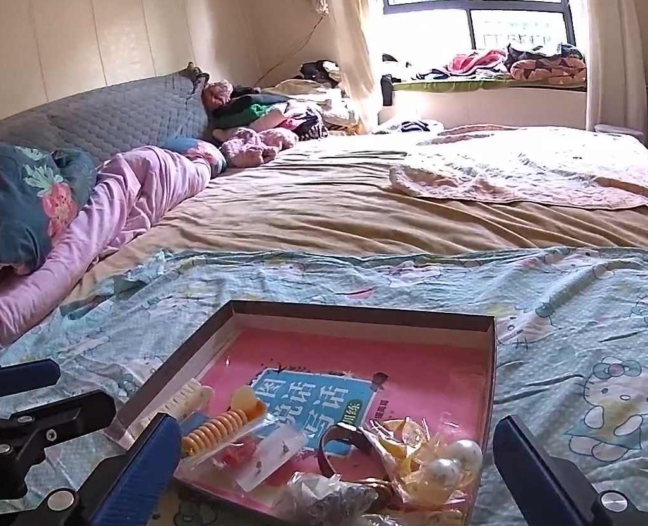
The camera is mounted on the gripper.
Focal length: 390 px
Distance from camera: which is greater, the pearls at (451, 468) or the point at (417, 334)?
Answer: the point at (417, 334)
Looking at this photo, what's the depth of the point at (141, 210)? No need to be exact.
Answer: 105 cm
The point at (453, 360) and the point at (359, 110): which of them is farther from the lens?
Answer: the point at (359, 110)
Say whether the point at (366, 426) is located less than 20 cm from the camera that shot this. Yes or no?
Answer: no
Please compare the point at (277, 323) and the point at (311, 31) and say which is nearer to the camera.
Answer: the point at (277, 323)
